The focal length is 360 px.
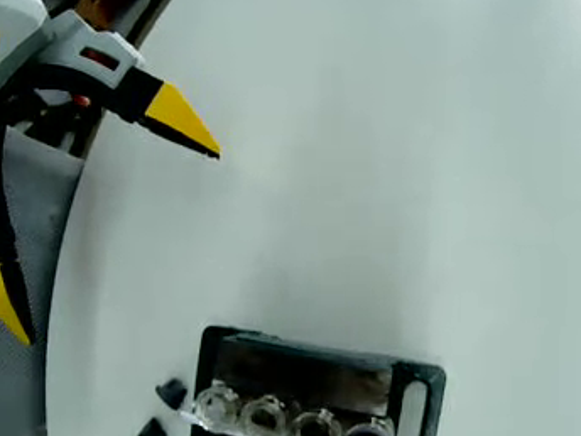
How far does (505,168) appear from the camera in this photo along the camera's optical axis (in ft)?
0.627

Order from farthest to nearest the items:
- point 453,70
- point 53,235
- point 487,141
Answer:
point 53,235 > point 453,70 > point 487,141

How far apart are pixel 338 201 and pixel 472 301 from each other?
0.096m

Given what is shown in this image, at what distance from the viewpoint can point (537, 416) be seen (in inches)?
5.53

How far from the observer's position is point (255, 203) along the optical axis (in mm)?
224

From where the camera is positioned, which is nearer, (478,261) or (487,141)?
(478,261)

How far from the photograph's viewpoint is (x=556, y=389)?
14.2cm

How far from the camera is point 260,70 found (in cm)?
26.1

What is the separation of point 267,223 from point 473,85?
0.554 ft

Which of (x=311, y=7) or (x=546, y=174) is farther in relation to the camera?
(x=311, y=7)

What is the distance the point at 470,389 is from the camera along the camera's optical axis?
15.7 centimetres

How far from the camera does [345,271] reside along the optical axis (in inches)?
7.71

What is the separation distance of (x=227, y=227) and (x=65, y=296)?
15.8 cm

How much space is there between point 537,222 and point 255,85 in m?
0.214

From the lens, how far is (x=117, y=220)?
25.2cm

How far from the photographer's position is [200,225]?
0.753 ft

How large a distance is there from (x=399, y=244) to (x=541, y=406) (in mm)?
127

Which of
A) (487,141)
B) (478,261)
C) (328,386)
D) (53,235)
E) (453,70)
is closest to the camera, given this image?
(328,386)

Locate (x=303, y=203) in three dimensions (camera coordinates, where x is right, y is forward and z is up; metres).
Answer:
(0.007, 0.215, 0.009)

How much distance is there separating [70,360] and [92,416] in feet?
0.153

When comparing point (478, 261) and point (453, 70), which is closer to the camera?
point (478, 261)

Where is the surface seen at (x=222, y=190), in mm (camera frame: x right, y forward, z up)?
(-45, 233, 19)

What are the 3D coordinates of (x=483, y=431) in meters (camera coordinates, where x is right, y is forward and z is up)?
(0.102, 0.147, -0.114)
